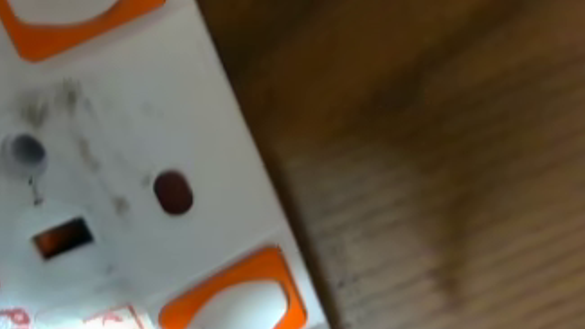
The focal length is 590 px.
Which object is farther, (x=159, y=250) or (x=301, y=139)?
(x=301, y=139)

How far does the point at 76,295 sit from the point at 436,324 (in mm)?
73

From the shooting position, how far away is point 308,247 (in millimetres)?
111

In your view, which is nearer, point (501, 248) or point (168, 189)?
point (168, 189)

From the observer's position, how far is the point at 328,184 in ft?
0.36

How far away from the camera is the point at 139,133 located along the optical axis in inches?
3.02

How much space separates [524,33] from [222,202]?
0.06 m

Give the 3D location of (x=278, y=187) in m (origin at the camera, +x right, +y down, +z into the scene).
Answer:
(-0.003, 0.004, 0.107)

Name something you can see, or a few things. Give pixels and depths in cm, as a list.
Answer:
- socket (67, 240): 7.7 cm
- orange-framed switch (231, 319): 8.6 cm

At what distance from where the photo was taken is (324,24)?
0.10m

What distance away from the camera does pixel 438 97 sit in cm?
10.7

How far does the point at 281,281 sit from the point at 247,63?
0.04 metres

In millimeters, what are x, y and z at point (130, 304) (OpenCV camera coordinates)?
(-23, 20, 81)

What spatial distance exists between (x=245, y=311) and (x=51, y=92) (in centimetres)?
4.2

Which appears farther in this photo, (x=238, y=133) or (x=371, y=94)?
(x=371, y=94)

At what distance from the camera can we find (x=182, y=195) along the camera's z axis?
0.08 m

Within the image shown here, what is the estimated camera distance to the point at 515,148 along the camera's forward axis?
112mm

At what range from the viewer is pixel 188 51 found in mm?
79
